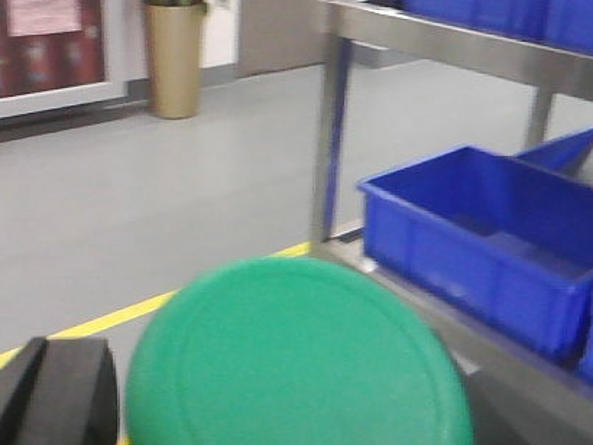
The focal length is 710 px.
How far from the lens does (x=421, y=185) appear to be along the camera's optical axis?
1.59 meters

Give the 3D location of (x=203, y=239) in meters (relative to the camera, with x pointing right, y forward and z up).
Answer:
(-0.316, 2.398, -0.057)

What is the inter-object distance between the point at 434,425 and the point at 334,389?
1.2 cm

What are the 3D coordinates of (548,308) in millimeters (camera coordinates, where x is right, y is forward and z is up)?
(401, 1194, -137)

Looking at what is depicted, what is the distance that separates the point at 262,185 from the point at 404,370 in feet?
8.98

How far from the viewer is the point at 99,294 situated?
2.05 meters

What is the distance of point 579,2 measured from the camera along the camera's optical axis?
1.03m

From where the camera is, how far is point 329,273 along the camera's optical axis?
0.330 feet

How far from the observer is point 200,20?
3366mm

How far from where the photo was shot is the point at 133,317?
1.95 meters

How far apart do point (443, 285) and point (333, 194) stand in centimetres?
29.3

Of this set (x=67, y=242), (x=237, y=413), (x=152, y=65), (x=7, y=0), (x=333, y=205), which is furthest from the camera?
(x=152, y=65)

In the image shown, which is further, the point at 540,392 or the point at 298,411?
the point at 540,392

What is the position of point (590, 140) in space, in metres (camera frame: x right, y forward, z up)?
(0.707, 1.803, 0.199)

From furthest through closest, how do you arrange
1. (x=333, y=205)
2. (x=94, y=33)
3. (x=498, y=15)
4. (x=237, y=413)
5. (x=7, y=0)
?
(x=94, y=33), (x=7, y=0), (x=333, y=205), (x=498, y=15), (x=237, y=413)

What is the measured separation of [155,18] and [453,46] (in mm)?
2426

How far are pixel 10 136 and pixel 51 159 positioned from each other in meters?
0.35

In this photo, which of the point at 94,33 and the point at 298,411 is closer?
the point at 298,411

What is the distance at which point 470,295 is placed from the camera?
132.1 centimetres

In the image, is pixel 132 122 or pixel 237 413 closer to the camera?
pixel 237 413

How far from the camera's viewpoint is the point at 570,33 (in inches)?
41.34

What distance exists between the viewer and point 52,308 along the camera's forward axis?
77.60 inches

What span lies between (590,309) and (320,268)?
1184mm
